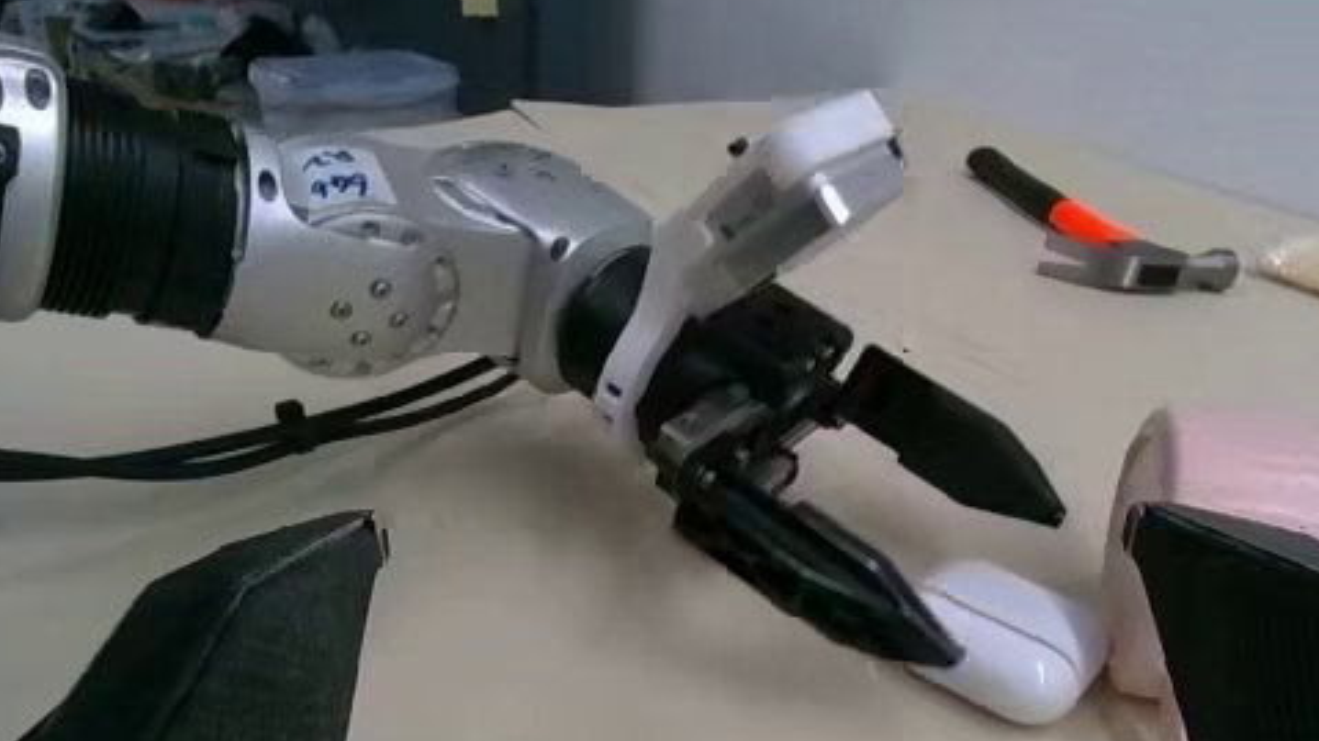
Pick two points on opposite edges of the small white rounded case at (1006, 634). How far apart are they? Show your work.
Real size ≈ 3.5 cm
Edges: (975, 703), (1030, 582)
Apparent size = √((1030 − 975)² + (703 − 582)²) = 133 px
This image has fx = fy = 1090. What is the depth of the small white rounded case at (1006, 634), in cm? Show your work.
Depth = focal length × real size ÷ apparent size = 1090 × 3.5 ÷ 133 = 28.7 cm
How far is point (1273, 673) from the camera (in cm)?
7.8
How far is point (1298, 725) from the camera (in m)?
0.075
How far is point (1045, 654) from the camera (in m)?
0.274
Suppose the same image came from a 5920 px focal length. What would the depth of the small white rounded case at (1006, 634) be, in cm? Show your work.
Depth = focal length × real size ÷ apparent size = 5920 × 3.5 ÷ 133 = 155.8 cm
